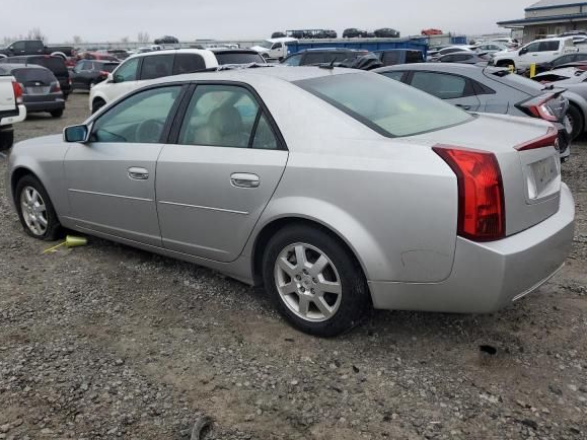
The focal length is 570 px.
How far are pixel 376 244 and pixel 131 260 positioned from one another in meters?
2.55

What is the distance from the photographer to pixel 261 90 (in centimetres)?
355

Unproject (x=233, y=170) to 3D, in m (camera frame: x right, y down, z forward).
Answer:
(-0.37, -0.30, 3.48)

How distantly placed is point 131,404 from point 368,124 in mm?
1946

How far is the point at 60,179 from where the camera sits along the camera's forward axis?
4767mm

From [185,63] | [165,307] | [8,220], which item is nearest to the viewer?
[165,307]

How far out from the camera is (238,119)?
3.65 metres

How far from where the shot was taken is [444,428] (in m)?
2.61

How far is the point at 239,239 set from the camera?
3.56 m

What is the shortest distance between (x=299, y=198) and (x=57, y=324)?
1.82m

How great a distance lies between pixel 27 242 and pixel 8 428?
2.93m

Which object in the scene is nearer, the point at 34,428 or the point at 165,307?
the point at 34,428

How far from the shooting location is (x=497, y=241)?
110 inches

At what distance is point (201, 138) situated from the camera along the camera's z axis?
381 centimetres

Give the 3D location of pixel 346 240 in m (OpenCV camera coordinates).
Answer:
(0.28, 0.11, 3.02)

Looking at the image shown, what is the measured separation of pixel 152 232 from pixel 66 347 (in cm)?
104

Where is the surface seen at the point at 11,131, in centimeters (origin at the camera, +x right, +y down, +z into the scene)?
(-518, -163, 1041)

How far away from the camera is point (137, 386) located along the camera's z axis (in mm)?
2980

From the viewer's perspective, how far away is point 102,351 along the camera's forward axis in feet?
10.9

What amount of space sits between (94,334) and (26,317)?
23.2 inches

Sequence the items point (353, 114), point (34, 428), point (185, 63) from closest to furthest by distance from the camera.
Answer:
point (34, 428) → point (353, 114) → point (185, 63)

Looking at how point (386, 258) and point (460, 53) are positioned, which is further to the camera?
point (460, 53)

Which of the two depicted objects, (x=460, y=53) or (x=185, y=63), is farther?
(x=460, y=53)
